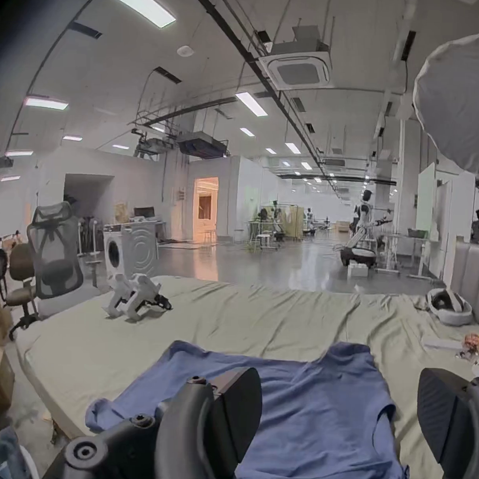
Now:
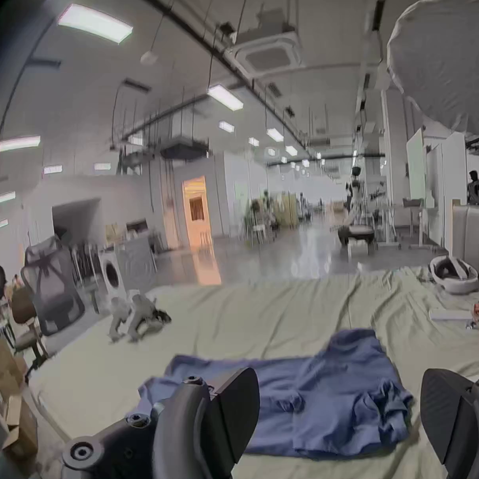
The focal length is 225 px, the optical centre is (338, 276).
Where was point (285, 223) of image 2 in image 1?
[289, 235]
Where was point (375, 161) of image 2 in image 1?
[385, 188]
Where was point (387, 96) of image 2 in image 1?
[406, 126]
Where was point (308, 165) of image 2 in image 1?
[320, 182]
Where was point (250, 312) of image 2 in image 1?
[251, 314]
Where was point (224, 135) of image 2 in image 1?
[243, 140]
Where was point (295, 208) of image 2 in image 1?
[301, 222]
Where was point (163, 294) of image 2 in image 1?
[165, 281]
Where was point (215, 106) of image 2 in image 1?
[239, 110]
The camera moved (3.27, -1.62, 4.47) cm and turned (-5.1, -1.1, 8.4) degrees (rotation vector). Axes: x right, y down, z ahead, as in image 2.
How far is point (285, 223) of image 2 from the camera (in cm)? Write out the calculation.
Same point in image 1: (289, 235)
Lens distortion: small
With the camera's turn undone = (289, 235) rotated by (5.1, 1.1, -8.4) degrees = (286, 222)
Shift in x = 286 - 285 = 1 px, too small to triangulate
Depth by eye ~ 717.6 cm
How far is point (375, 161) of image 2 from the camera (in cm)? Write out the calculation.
Same point in image 1: (385, 188)
Lens distortion: too large to triangulate
Depth by eye ~ 672.7 cm
